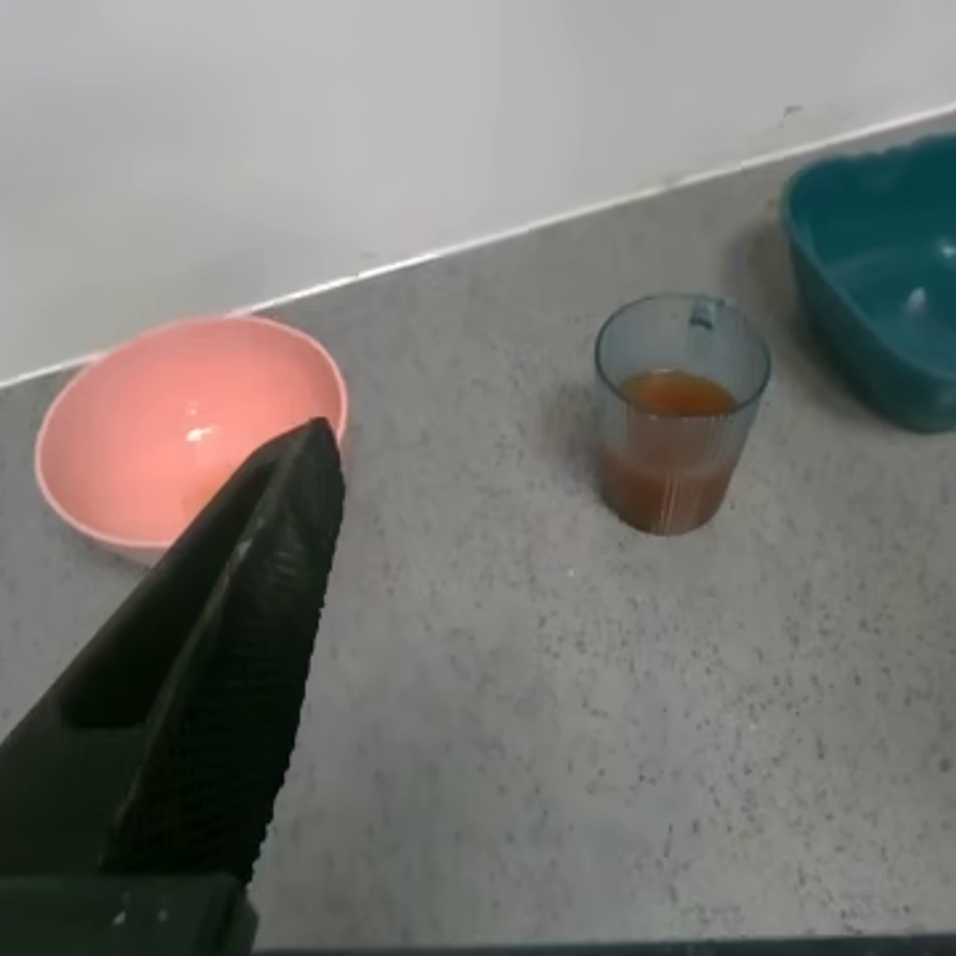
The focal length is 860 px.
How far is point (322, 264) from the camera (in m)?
0.566
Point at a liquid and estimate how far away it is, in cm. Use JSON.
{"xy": [670, 455], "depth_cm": 41.1}
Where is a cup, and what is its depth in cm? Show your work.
Pixel: (681, 349)
Endpoints: (682, 296), (682, 532)
Span in pixels = 532 - 296 = 236 px
Physical span: about 12.5 cm
Distance = focal length * physical span / span in pixels = 860 * 12.5 / 236 = 45.6 cm
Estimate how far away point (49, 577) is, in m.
0.446
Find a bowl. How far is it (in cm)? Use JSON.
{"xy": [163, 415], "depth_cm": 46.9}
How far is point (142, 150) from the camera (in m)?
0.462
